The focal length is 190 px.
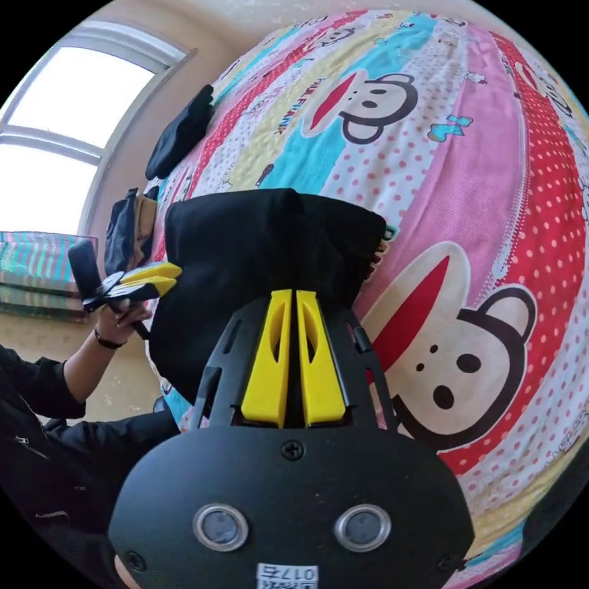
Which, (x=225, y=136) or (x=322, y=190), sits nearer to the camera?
(x=322, y=190)

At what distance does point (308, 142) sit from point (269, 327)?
24.5cm

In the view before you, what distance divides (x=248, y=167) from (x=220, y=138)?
194 mm

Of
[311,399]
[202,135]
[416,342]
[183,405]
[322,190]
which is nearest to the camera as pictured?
[311,399]

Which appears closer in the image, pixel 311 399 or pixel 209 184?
pixel 311 399

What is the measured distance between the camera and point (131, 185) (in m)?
0.843

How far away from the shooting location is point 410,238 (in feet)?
0.489

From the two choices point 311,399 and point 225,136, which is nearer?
point 311,399

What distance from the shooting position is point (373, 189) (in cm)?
16.9

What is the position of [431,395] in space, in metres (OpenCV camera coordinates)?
(0.110, 0.079, 0.121)

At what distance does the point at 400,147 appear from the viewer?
0.501 feet

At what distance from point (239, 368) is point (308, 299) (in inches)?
2.19

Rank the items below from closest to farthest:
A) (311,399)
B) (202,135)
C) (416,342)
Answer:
(311,399)
(416,342)
(202,135)

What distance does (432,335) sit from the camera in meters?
0.130

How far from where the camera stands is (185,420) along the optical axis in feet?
0.867

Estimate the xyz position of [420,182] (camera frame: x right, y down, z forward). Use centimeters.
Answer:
(11.9, -10.7, 14.5)

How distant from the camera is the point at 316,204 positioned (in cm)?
15.4

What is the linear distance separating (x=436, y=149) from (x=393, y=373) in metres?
0.221

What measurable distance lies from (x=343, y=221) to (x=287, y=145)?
0.170 metres

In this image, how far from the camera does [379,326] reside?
156 millimetres

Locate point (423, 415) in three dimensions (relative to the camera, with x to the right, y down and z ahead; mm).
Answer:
(106, 98, 120)

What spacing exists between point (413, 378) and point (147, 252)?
666 mm

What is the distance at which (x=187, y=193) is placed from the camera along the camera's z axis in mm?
379
